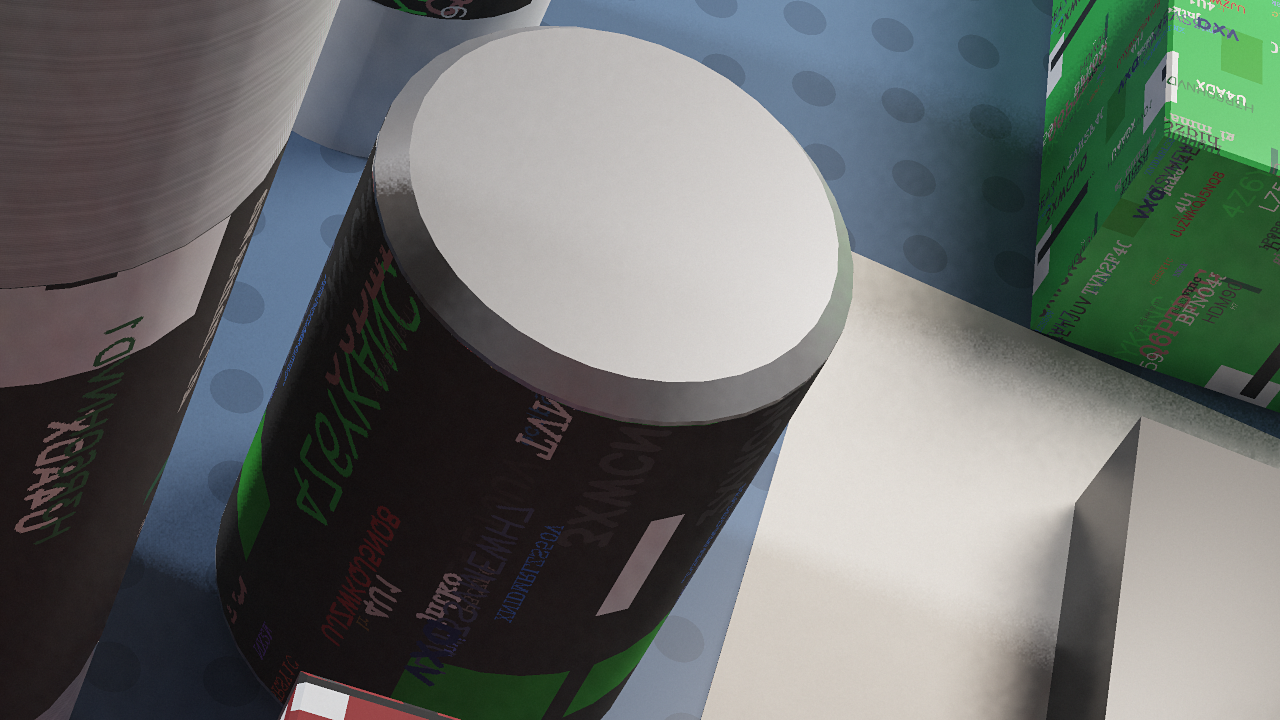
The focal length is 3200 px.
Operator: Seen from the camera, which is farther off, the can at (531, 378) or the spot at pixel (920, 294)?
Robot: The spot at pixel (920, 294).
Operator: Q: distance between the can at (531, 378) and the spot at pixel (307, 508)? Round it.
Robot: 6 centimeters.
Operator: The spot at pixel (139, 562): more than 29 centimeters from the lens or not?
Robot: Yes.
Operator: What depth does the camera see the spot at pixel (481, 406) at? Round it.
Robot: 45 centimeters.
